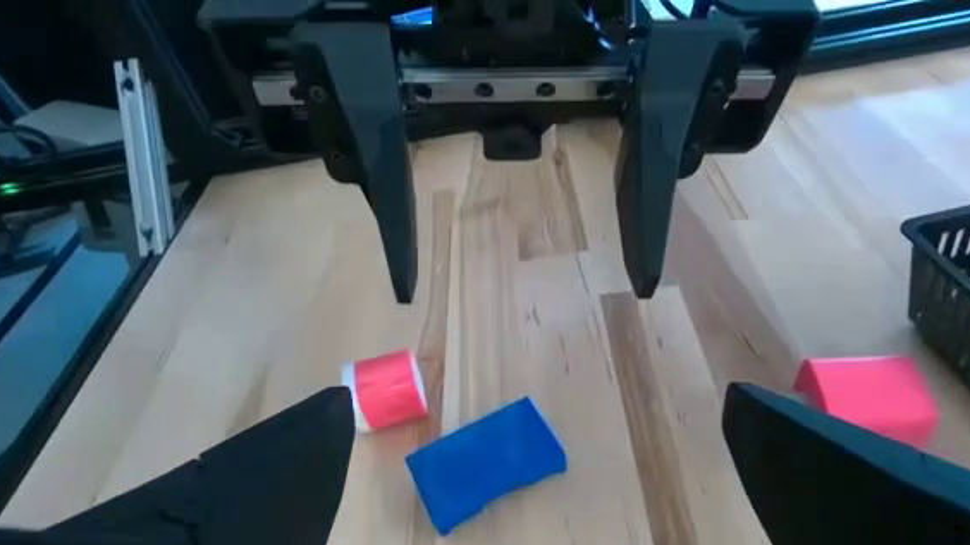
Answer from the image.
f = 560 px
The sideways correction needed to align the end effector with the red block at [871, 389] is 13.2 centimeters right.
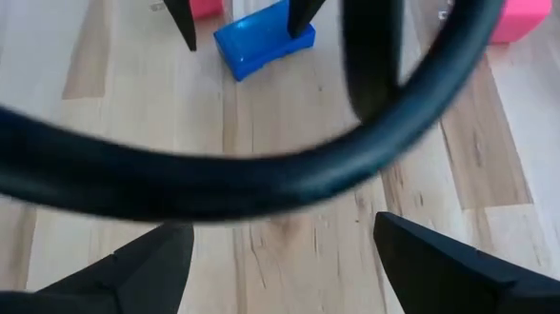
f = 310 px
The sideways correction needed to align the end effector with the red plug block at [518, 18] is 15.1 centimeters right.
